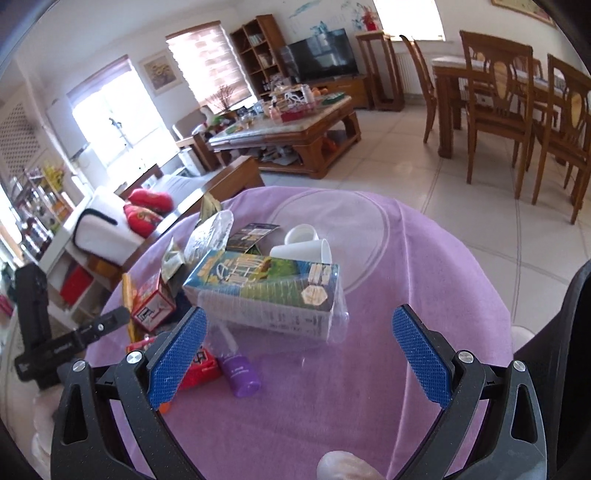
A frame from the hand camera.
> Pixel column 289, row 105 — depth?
Approx. 180.0 cm
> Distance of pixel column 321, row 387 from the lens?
Approx. 14.9 cm
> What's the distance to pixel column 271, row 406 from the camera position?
Approx. 14.9 cm
